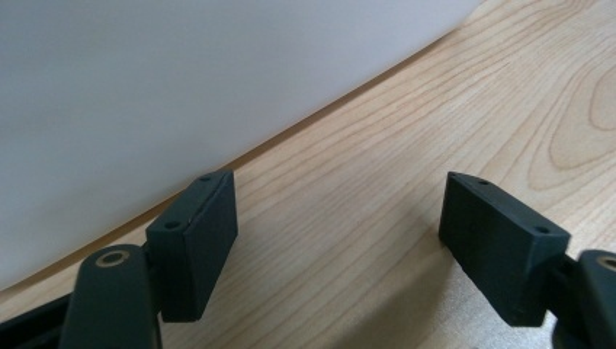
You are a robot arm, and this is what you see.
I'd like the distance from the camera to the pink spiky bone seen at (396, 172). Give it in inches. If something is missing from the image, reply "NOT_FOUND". NOT_FOUND
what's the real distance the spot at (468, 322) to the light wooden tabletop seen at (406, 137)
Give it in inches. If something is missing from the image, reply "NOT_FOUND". Somewhere around 2.7 inches.
